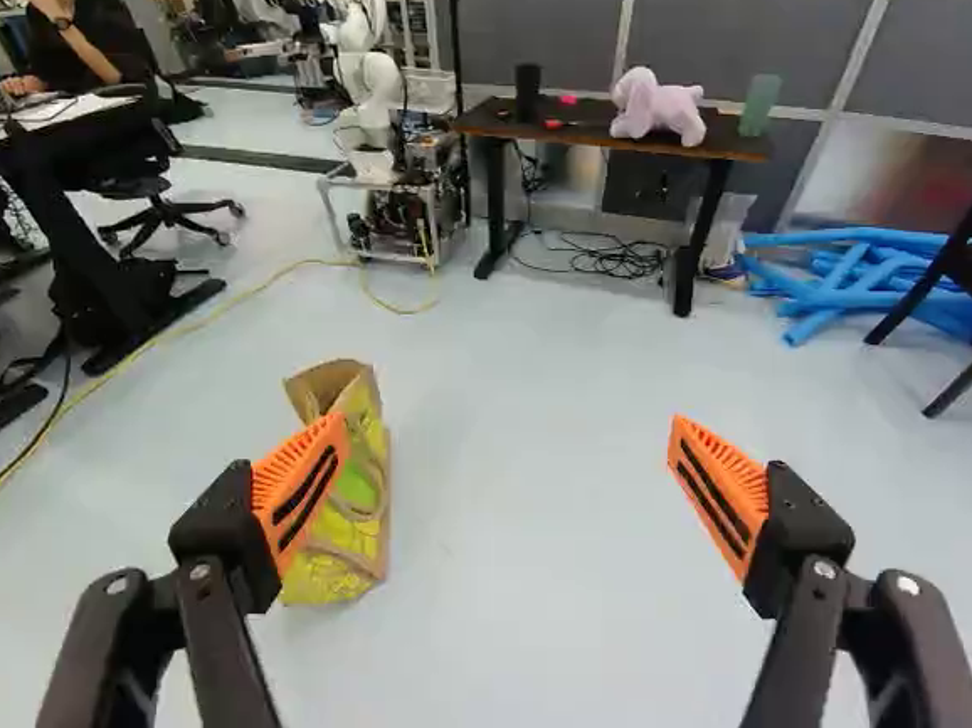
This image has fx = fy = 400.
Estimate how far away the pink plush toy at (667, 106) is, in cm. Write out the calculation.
True size ≈ 26.6 cm
Endpoints: (611, 99), (698, 111)
Size in pixels = √((698 - 611)² + (111 - 99)²) = 88 px
Depth = focal length · true size / size in pixels = 400 · 26.6 / 88 = 120.9 cm
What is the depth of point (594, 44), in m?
1.642
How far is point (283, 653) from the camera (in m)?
0.801
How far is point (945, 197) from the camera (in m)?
1.589
